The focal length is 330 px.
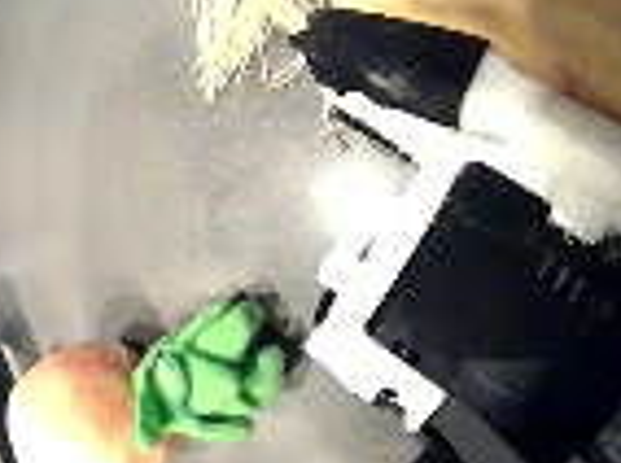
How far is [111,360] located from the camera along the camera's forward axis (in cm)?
12.7

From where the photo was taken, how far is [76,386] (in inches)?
4.28

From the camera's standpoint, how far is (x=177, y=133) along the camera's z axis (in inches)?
4.98

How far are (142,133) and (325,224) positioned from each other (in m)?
0.098

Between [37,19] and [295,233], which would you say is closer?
[295,233]

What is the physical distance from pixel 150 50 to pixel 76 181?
99 millimetres

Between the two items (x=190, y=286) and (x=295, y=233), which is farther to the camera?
(x=190, y=286)

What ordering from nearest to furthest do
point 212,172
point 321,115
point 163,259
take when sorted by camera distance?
point 321,115 → point 212,172 → point 163,259

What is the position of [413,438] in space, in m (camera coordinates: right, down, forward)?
(0.037, 0.071, 0.099)

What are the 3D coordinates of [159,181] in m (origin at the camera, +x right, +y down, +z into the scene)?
(-0.066, -0.023, 0.135)

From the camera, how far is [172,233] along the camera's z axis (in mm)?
136

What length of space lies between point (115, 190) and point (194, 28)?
8.9 cm

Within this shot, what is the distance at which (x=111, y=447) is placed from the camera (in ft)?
0.344

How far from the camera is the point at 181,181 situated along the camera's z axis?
12.9 centimetres

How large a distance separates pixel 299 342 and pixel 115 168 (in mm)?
125

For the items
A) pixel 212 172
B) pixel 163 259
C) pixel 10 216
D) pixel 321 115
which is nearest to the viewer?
pixel 321 115

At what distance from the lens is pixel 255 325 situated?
0.352ft

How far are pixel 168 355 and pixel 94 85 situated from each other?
0.151 metres

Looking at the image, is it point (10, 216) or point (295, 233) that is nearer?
point (295, 233)

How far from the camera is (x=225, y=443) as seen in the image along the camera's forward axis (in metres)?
0.145

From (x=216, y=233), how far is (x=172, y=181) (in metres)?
0.032

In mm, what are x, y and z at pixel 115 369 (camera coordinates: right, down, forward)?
(-88, 62, 125)

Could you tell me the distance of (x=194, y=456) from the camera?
0.161m
